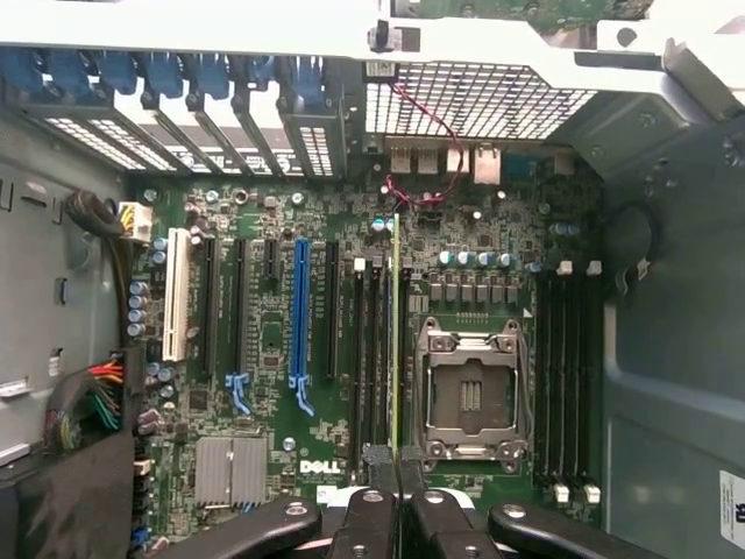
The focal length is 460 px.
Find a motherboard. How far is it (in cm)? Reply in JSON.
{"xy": [298, 303], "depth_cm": 30.4}
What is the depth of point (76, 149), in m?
0.257
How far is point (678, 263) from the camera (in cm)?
24.6
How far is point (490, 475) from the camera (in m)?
0.309
